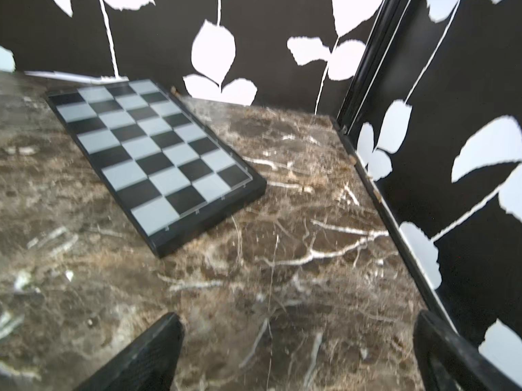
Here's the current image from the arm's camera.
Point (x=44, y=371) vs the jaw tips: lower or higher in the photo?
lower

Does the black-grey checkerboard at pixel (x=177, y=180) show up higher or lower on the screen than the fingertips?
higher

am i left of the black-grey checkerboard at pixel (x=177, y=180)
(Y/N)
N

